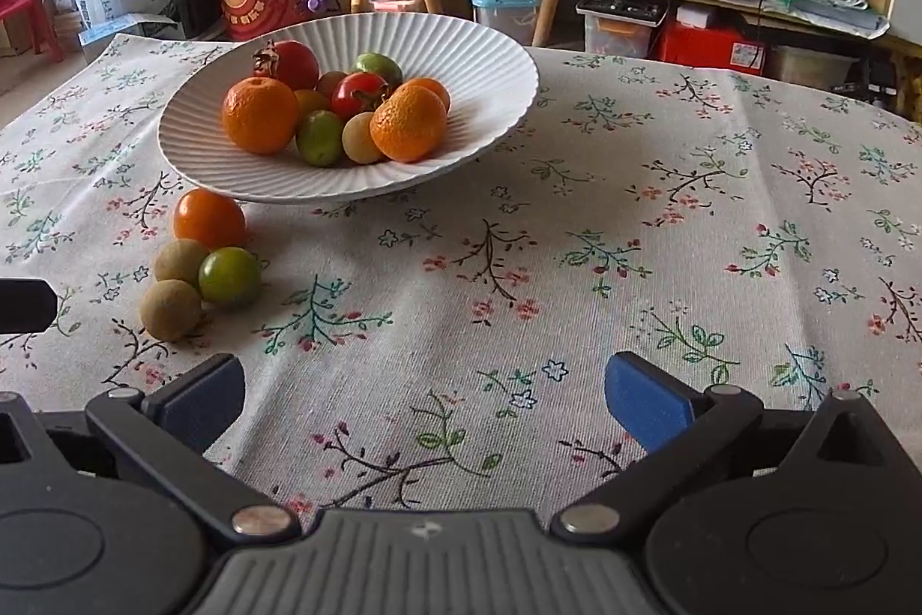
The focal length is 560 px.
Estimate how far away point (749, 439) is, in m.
0.07
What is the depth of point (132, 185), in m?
0.31
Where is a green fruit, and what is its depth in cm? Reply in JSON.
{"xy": [231, 274], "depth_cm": 22.0}
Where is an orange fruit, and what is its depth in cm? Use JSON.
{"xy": [260, 112], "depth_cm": 26.7}
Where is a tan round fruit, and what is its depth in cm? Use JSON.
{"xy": [360, 146], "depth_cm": 27.5}
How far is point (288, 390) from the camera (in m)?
0.19
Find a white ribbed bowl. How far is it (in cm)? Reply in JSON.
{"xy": [489, 75], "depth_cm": 30.8}
